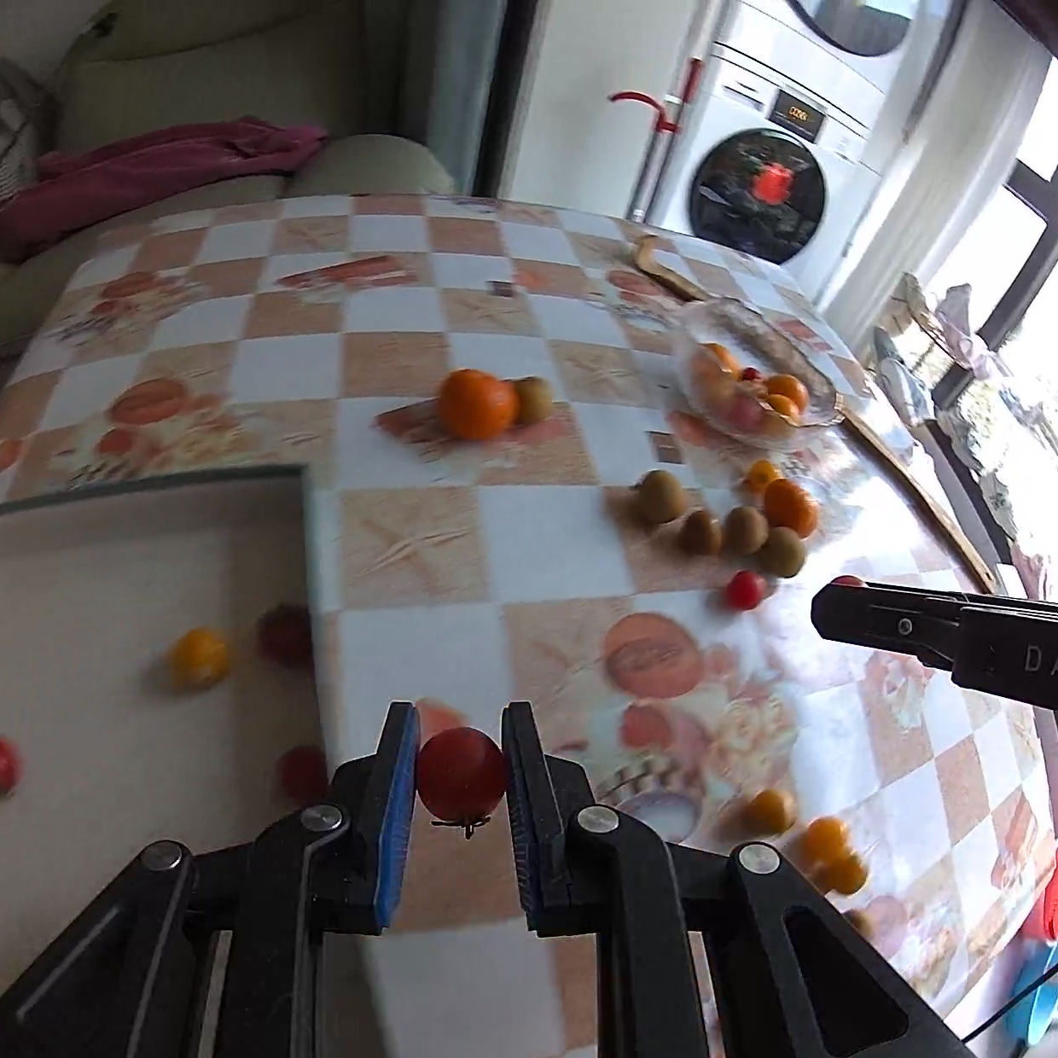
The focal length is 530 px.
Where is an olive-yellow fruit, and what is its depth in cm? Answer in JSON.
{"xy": [662, 498], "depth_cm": 24.3}
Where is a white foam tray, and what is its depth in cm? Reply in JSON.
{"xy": [41, 621], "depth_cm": 18.3}
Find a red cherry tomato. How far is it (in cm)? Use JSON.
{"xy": [463, 780], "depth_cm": 10.6}
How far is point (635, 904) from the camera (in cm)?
5.5
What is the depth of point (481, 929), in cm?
15.9
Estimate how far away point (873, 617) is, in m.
0.128
